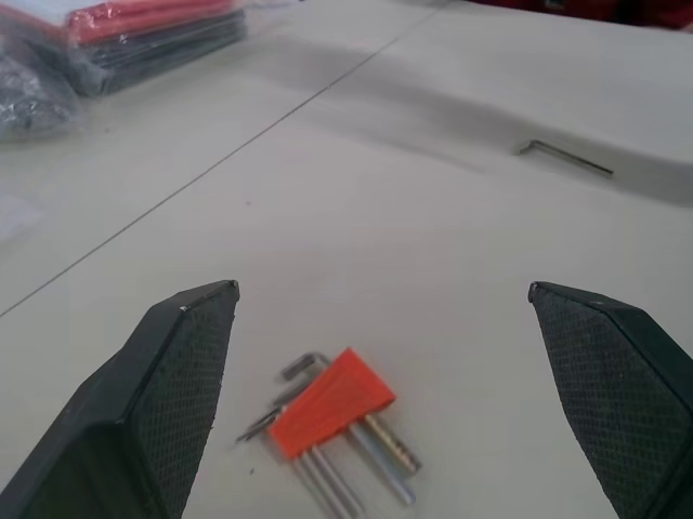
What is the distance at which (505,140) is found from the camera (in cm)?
35.0

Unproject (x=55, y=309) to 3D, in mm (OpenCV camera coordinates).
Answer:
(-147, 24, 213)

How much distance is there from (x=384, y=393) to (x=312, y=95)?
31.3 centimetres

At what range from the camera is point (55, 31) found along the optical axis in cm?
34.7

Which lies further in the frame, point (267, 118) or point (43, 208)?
point (267, 118)

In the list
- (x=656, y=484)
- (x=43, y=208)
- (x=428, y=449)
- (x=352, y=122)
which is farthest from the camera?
(x=352, y=122)

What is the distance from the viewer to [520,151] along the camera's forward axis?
0.338 metres

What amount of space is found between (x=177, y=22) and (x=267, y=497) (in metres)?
0.439

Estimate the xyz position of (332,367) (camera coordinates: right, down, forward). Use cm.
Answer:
(-0.6, 4.5, 18.5)

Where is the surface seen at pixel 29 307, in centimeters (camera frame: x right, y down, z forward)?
(-16.0, 2.2, 21.4)

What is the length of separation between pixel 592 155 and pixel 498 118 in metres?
0.085

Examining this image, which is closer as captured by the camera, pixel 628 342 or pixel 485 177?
pixel 628 342

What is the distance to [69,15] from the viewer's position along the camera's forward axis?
34.6 centimetres

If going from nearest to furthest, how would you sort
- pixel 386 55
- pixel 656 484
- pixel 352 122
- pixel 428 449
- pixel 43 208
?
pixel 656 484 < pixel 428 449 < pixel 43 208 < pixel 352 122 < pixel 386 55

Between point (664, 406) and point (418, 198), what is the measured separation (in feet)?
0.771

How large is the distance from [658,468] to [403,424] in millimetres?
121

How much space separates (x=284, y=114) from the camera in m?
0.373

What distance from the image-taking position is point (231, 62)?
18.05 inches

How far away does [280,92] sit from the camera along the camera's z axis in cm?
40.5

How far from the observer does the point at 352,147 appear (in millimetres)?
334

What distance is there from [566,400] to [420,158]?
0.860ft

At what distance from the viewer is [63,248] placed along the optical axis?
24.5 cm
